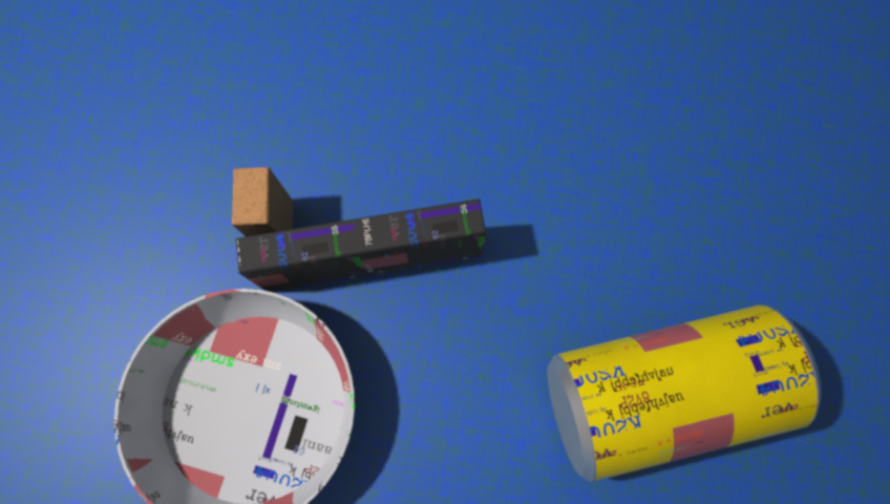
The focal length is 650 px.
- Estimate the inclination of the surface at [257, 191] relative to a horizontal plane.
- 0 deg
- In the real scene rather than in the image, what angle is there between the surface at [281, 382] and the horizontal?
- 0 deg
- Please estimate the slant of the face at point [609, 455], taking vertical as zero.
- 53 deg
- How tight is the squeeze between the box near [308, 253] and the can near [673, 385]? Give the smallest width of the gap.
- 0.072m
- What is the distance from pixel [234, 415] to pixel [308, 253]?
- 0.109m
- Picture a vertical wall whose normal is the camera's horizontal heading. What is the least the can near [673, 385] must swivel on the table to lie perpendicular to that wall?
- 77 deg
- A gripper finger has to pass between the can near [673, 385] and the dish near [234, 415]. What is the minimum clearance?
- 0.104m
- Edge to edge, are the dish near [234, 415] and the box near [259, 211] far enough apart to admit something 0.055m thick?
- nope
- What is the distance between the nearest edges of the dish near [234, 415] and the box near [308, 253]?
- 0.005m
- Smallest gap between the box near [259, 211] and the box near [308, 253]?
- 0.005m
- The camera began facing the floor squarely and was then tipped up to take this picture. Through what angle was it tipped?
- 14 deg
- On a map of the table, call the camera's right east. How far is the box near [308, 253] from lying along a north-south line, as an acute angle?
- 81 deg
